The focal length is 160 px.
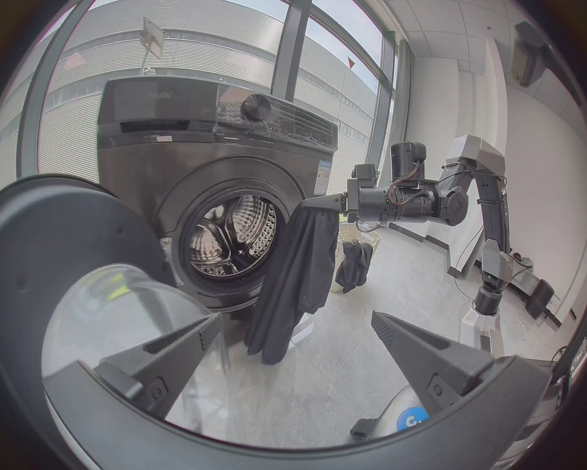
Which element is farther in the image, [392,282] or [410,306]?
[392,282]

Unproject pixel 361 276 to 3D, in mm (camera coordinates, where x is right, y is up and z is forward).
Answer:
(382, -232, 836)

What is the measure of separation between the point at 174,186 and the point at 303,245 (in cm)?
26.4

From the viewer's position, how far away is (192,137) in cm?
22.4

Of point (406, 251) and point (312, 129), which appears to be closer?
point (312, 129)

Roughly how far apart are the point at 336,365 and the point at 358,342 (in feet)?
0.560

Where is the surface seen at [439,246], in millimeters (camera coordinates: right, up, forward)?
(2309, -185, 1973)

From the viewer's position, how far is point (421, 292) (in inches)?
39.32

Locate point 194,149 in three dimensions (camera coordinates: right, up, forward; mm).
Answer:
(-178, 154, 236)

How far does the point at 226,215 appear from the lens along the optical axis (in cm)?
62.5

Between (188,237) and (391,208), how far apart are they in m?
0.381

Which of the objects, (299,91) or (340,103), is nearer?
(299,91)

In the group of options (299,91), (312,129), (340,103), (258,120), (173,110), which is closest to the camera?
(173,110)

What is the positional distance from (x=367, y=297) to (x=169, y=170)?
111.8cm

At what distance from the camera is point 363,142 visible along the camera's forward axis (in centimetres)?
162.6

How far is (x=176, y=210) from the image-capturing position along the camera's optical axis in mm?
266

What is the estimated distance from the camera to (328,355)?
0.577m

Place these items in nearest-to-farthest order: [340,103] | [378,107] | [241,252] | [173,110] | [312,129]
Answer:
[173,110] → [312,129] → [241,252] → [340,103] → [378,107]

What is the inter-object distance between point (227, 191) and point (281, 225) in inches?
8.41

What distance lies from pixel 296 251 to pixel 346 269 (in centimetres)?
56.1

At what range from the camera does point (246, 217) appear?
723mm

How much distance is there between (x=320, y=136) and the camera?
0.407m

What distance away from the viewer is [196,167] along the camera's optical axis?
0.255m
